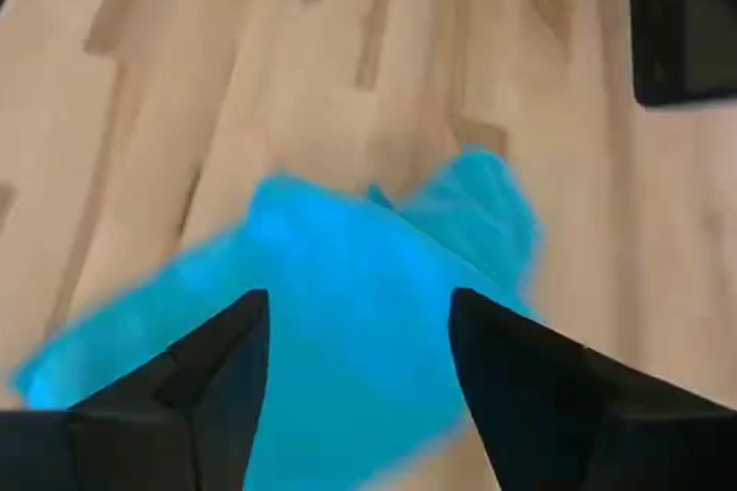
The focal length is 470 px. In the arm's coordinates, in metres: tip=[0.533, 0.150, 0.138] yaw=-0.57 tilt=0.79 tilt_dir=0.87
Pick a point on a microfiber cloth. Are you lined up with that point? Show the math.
Microfiber cloth: pixel (357, 361)
Where the gripper would land if lowered vertically: (312, 377)
Error right in the picture: about 0.021 m
Error up in the picture: about 0.008 m
Picture right, in the arm's axes = (cos(yaw), sin(yaw)) = (cos(-0.57), sin(-0.57)) = (0.842, -0.540)
Picture up, in the arm's axes = (-sin(yaw), cos(yaw)) = (0.540, 0.842)
Move = error right * picture right + error up * picture up = 0.021 * (0.842, -0.540) + 0.008 * (0.540, 0.842) = (0.022, -0.005) m
Target = tip + move = (0.533, 0.150) + (0.022, -0.005) = (0.555, 0.145) m
Distance to move = sqrt(0.022^2 + (-0.005)^2) = 0.023 m
Lined up (within 0.02 m)? 0.023 >= 0.02, so no
